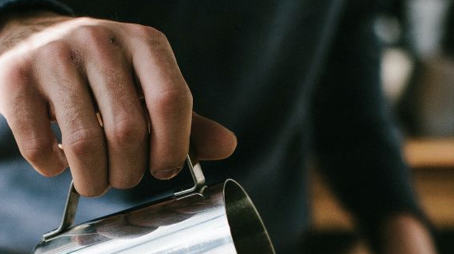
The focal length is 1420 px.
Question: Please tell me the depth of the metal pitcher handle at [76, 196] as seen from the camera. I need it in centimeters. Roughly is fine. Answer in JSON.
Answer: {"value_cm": 74}

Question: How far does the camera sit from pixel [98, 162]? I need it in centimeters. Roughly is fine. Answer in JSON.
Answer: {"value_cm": 70}

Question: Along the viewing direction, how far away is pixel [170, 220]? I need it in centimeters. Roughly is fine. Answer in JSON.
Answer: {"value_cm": 71}

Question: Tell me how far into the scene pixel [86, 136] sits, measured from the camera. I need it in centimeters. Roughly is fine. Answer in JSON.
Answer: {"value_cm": 70}

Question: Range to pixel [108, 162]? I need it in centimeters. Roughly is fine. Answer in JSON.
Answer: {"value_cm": 71}

